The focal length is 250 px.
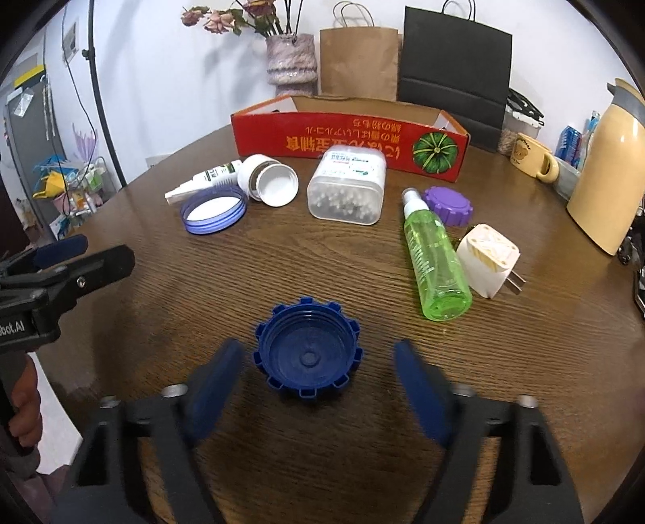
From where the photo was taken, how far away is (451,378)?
0.382 feet

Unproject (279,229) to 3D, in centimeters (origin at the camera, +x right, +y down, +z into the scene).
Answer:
(-3.4, -3.8, 20.9)

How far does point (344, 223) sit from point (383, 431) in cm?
16.4

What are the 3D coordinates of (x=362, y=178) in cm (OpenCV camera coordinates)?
(3.5, -7.6, 18.5)

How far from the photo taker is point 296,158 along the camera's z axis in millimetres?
320

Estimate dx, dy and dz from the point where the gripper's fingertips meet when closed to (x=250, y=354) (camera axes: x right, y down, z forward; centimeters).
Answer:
(-3.9, 1.0, 0.2)

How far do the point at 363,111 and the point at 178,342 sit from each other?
0.506 metres

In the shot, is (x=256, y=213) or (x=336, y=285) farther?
(x=256, y=213)

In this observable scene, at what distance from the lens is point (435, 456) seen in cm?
8.8

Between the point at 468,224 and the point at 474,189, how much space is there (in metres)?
0.101

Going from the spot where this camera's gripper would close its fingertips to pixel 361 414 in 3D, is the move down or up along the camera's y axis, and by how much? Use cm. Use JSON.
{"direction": "down", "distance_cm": 3.4}

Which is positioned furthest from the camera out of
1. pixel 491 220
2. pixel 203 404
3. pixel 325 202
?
pixel 491 220

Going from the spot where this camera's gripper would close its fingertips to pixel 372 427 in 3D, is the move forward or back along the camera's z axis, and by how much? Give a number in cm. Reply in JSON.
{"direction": "back", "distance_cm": 2.6}

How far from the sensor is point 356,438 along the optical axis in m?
0.100

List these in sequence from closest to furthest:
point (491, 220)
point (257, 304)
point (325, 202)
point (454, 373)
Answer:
1. point (454, 373)
2. point (257, 304)
3. point (325, 202)
4. point (491, 220)

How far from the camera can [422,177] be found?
28.0cm

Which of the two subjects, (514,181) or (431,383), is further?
(514,181)

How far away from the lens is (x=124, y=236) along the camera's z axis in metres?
0.220

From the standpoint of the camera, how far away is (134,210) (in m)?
0.259

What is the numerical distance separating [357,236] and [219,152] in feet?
1.071

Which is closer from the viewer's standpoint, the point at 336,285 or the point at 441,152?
the point at 336,285

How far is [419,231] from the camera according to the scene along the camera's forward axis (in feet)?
0.539

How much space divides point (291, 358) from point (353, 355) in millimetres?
35

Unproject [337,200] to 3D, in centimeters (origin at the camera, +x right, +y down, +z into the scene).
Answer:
(1.5, -6.0, 19.4)

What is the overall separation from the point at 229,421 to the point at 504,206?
359 mm

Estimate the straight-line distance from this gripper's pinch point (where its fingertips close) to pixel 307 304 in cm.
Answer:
2.2

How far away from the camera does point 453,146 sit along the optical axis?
0.240m
